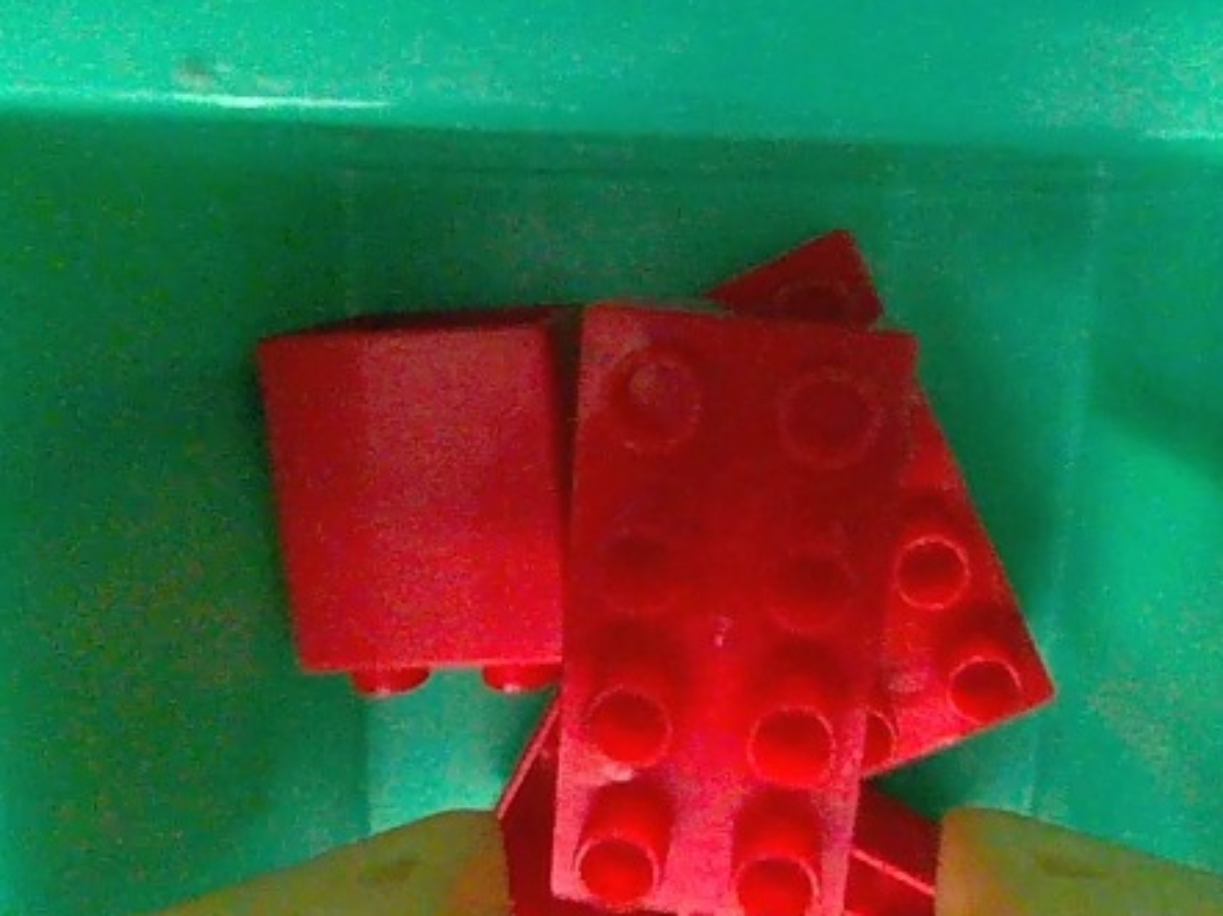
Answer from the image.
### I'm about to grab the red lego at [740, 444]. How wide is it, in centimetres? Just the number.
3.1

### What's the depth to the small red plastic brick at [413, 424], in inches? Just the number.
4.6

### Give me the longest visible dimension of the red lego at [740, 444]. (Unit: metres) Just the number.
0.062

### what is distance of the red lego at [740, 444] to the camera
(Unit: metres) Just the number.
0.104

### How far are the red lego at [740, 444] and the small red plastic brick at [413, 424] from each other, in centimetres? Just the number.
3.7

